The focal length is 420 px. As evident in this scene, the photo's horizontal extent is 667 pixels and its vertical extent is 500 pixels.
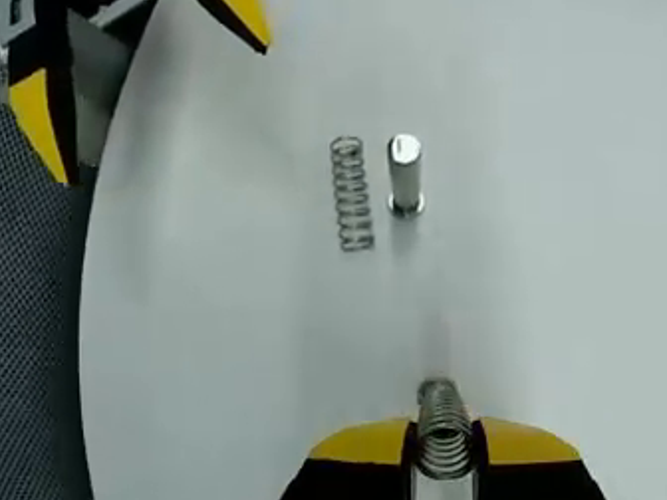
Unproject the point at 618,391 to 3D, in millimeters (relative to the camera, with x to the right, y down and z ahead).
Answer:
(125, 67, 150)

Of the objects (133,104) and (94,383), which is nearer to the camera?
(94,383)

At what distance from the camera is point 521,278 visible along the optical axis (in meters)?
0.17

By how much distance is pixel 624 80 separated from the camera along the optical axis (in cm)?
18.7

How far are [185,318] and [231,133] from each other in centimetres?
9.8

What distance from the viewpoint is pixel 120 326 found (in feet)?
0.67

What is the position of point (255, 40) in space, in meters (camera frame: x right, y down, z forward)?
(-0.032, -0.076, 0.140)

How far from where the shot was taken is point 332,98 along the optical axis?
0.21 meters

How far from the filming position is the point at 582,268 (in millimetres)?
168

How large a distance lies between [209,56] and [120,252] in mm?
128

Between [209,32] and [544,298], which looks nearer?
[544,298]

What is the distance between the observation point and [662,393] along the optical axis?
14.5 cm

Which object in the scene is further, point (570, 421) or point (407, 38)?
point (407, 38)

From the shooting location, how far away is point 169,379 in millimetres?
191

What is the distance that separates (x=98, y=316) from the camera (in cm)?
20.8

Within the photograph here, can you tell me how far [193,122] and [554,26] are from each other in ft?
0.72

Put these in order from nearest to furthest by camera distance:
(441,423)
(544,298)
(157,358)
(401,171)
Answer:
(441,423), (401,171), (544,298), (157,358)

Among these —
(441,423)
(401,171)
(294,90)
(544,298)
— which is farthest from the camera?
(294,90)

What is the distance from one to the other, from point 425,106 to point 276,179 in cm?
8.3

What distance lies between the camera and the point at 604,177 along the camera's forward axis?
0.18 m

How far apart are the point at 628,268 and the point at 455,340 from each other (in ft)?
0.30

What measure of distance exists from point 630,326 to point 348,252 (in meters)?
0.14

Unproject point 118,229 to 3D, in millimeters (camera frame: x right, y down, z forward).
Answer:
(-124, -11, 218)
